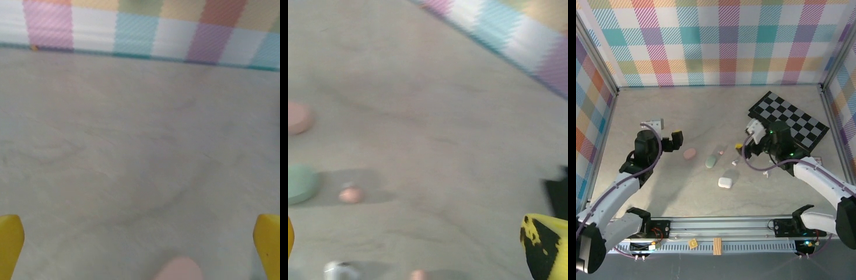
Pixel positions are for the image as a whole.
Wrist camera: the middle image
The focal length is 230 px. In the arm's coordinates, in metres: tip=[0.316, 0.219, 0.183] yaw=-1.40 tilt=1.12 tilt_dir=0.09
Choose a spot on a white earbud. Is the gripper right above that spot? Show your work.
White earbud: at (339, 271)
Spot straight below the gripper: (380, 279)
Error right in the image ≈ -0.041 m
Error up in the image ≈ 0.007 m
Image right, in the arm's axes = (cos(yaw), sin(yaw)) = (cos(-1.40), sin(-1.40)) = (0.170, -0.985)
Image up, in the arm's axes = (-sin(yaw), cos(yaw)) = (0.985, 0.170)
Move = error right × image right + error up × image up = -0.041 × (0.170, -0.985) + 0.007 × (0.985, 0.170) = (0.000, 0.042) m
Goal = tip + move = (0.316, 0.219) + (0.000, 0.042) = (0.316, 0.261) m
Length of the move = √(0.000² + 0.042²) = 0.042 m
Lined up (within 0.02 m)? 0.042 ≥ 0.02, so no
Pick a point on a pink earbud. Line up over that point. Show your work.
Pink earbud: at (351, 194)
Spot straight below the gripper: (380, 279)
Error right in the image ≈ -0.038 m
Error up in the image ≈ 0.083 m
Image right, in the arm's axes = (cos(yaw), sin(yaw)) = (cos(-1.40), sin(-1.40)) = (0.170, -0.985)
Image up, in the arm's axes = (-sin(yaw), cos(yaw)) = (0.985, 0.170)
Move = error right × image right + error up × image up = -0.038 × (0.170, -0.985) + 0.083 × (0.985, 0.170) = (0.075, 0.052) m
Goal = tip + move = (0.316, 0.219) + (0.075, 0.052) = (0.391, 0.271) m
Length of the move = √(0.075² + 0.052²) = 0.091 m
Already lined up (within 0.02 m)? 0.091 ≥ 0.02, so no
